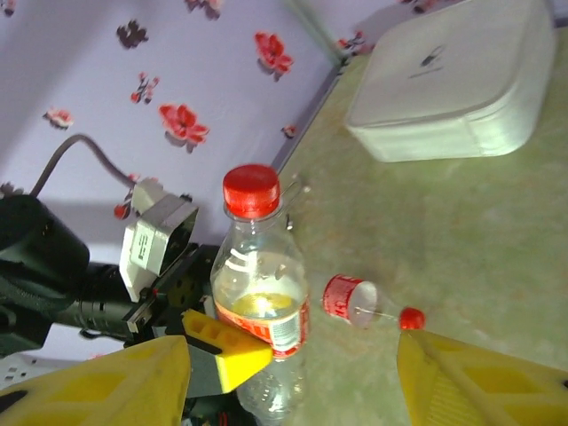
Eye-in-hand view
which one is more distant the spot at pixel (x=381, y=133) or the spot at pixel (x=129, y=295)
The spot at pixel (x=381, y=133) is further.
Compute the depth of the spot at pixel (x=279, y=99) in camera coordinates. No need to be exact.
It's 86 cm away.
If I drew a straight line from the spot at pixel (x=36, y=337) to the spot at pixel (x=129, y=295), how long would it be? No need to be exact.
Best guess: 9 cm.
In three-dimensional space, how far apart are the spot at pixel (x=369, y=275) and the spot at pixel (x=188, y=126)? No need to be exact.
Straight line: 51 cm.
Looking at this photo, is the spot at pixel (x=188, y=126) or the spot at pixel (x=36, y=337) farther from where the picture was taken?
the spot at pixel (x=188, y=126)
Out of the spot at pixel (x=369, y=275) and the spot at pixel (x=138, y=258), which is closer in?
The spot at pixel (x=138, y=258) is closest.
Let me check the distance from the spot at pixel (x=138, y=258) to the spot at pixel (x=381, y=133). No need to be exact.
approx 41 cm
